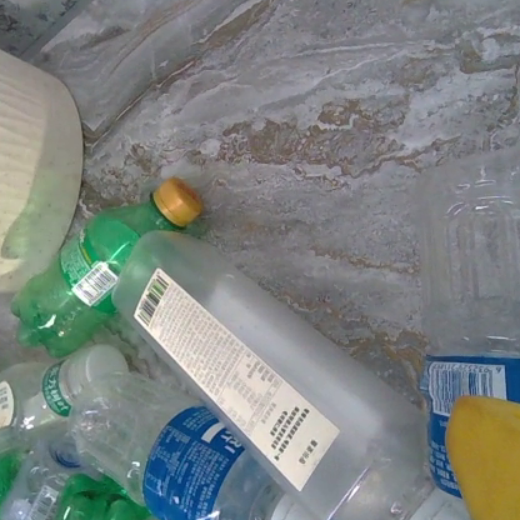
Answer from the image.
<question>If this photo were mirrored left-to-right, would the green bottle at pixel x=64, y=304 then appear to the left of the white-labelled bottle at pixel x=333, y=433?</question>
<answer>no</answer>
<question>If the robot finishes with the white-labelled bottle at pixel x=333, y=433 and moves on to the green bottle at pixel x=64, y=304, is its sideways motion in the image to the right or left?</question>
<answer>left</answer>
<question>For a time-of-flight sensor at the lens, would the green bottle at pixel x=64, y=304 or the white-labelled bottle at pixel x=333, y=433 return its echo earlier? Answer the green bottle at pixel x=64, y=304 or the white-labelled bottle at pixel x=333, y=433.</question>
<answer>the white-labelled bottle</answer>
<question>Is the claim 'the green bottle at pixel x=64, y=304 is nearer the camera than the white-labelled bottle at pixel x=333, y=433' true?</question>
<answer>no</answer>
